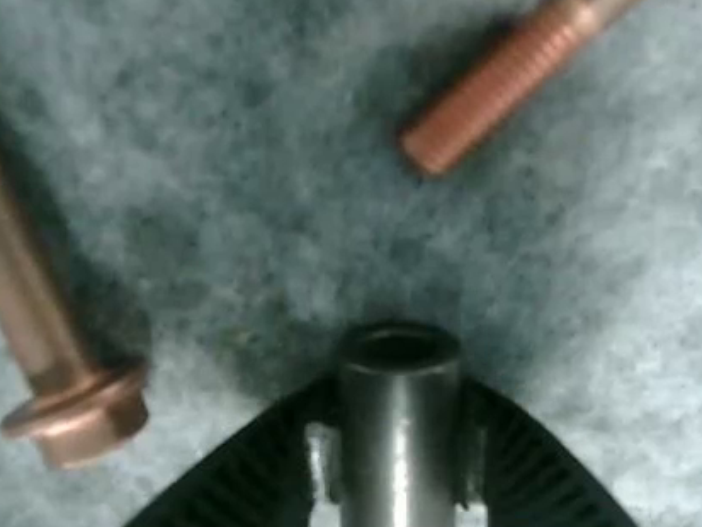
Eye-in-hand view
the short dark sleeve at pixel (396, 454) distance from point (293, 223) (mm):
40
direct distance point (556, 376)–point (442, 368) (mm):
31
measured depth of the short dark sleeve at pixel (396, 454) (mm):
111
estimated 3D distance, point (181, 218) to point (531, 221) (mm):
56
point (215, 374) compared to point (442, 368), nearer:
point (442, 368)
